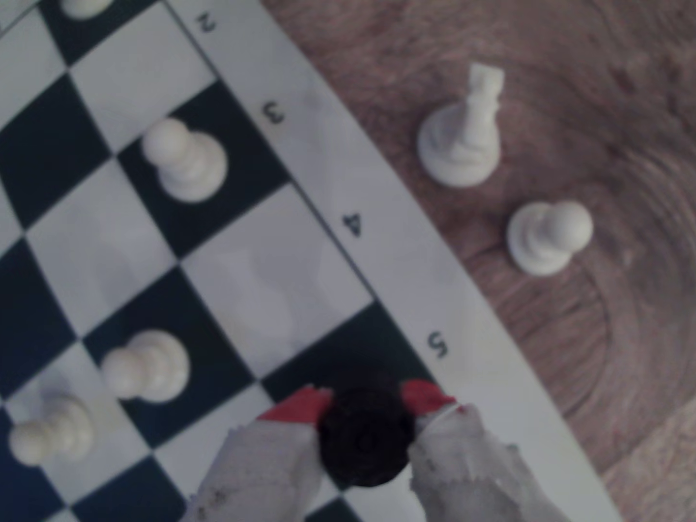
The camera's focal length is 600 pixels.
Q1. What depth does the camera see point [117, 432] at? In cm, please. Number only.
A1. 14.6

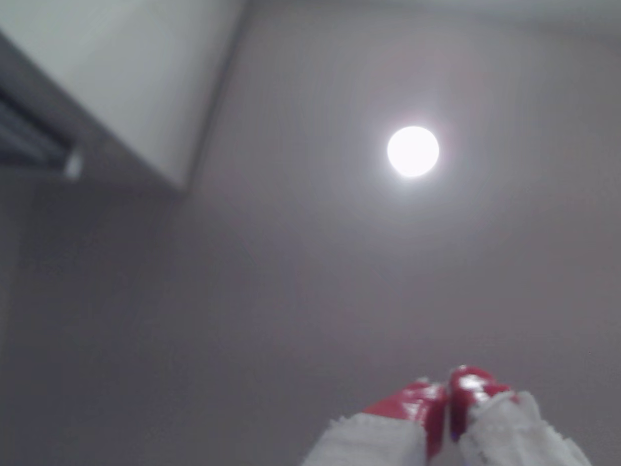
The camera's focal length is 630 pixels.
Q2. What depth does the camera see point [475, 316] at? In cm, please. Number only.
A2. 104.7

